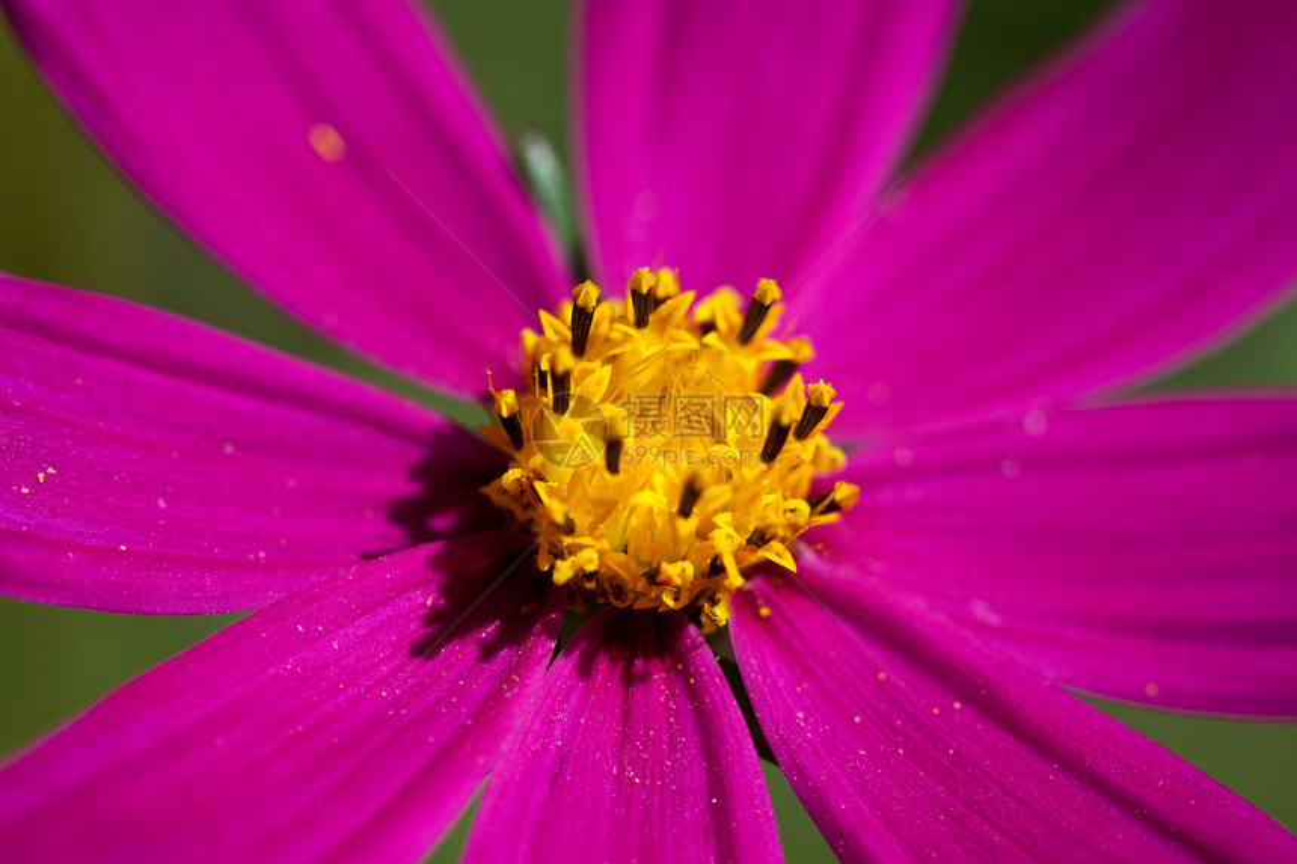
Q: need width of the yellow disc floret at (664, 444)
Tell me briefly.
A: The real width of the yellow disc floret at (664, 444) is roughly 1.5 cm.
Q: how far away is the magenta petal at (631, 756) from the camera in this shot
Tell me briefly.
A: Seen from the camera, the magenta petal at (631, 756) lies at a depth of 7.7 cm.
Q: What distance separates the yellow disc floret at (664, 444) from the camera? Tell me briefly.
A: The depth of the yellow disc floret at (664, 444) is 8.2 cm.
